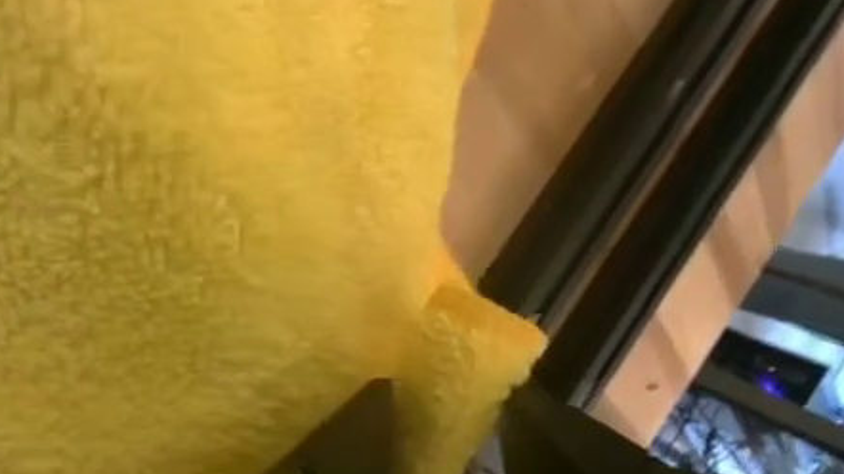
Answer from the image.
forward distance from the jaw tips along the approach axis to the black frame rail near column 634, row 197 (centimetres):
11.9
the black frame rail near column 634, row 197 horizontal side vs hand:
right
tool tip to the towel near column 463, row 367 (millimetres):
9
